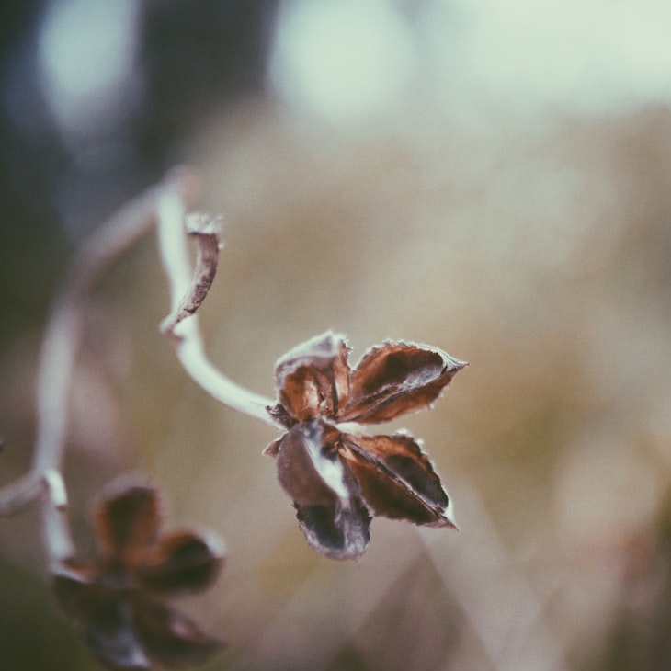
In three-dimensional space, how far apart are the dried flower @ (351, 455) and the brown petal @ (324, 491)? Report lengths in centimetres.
about 0.9 centimetres
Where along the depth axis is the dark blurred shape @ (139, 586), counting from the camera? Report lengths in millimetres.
about 84 millimetres
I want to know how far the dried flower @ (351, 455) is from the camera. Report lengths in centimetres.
about 7.2 centimetres
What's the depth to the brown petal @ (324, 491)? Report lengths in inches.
about 2.5 inches
